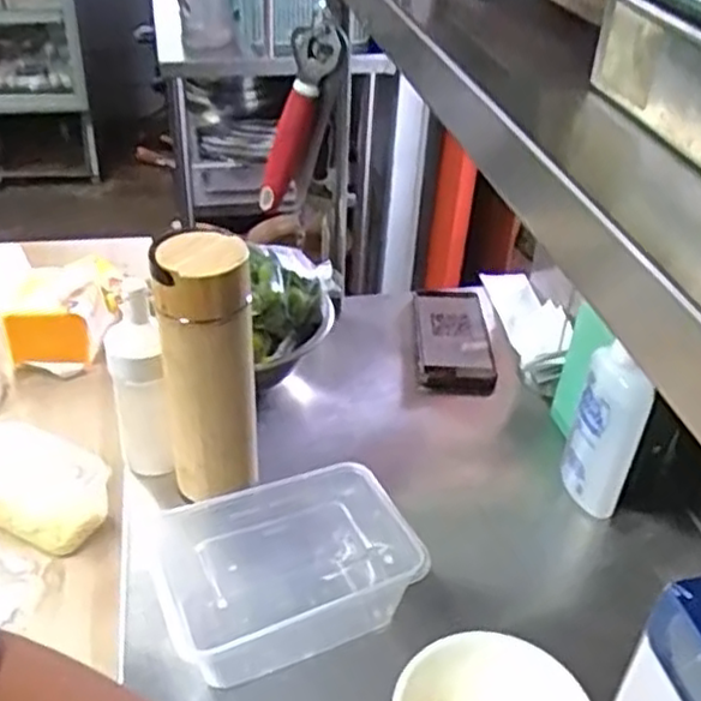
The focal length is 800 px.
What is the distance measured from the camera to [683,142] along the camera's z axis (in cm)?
33.8

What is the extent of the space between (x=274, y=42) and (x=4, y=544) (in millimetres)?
1213

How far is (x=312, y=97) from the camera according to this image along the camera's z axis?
71.3cm

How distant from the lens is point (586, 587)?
2.203ft

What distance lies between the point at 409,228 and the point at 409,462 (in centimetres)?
129.5

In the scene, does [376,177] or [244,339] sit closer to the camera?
[244,339]

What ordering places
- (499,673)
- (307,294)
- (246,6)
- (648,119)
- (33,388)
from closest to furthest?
1. (648,119)
2. (499,673)
3. (307,294)
4. (33,388)
5. (246,6)

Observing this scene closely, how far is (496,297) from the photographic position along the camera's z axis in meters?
0.931

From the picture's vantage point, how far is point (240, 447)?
0.641m

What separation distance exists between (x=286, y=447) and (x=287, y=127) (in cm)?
32.2

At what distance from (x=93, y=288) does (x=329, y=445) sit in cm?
41.7

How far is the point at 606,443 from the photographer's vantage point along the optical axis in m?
0.631

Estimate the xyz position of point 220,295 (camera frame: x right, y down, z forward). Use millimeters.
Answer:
(-88, -37, 540)

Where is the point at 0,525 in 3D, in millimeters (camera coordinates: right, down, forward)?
(-359, 179, 816)

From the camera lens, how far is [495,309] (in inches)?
36.21

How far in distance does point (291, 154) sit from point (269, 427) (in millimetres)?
289

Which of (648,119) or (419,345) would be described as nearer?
(648,119)

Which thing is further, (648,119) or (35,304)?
(35,304)

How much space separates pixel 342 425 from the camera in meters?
0.835

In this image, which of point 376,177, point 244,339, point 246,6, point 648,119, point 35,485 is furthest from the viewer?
point 376,177

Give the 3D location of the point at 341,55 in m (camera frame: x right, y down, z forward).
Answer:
(-0.008, -0.252, 0.690)

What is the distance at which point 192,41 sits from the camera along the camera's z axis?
1677mm

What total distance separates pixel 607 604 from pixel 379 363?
357mm
